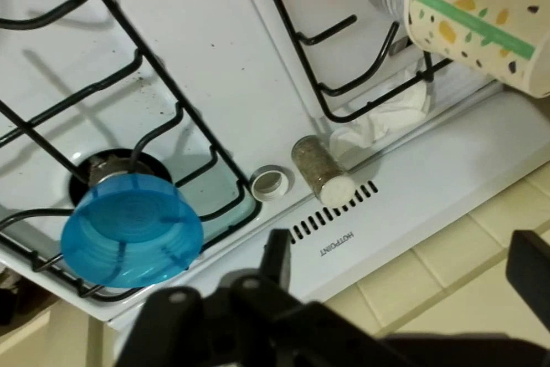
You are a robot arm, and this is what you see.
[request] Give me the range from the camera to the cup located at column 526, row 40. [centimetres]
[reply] 24.3 cm.
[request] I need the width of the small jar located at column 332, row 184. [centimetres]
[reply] 3.8 cm.
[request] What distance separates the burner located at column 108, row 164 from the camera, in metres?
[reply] 0.430 m.
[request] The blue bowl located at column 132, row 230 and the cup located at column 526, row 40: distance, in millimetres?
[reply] 384 mm.
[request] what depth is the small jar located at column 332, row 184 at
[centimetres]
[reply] 41.0 cm.
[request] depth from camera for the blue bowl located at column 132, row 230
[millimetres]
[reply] 419 mm.
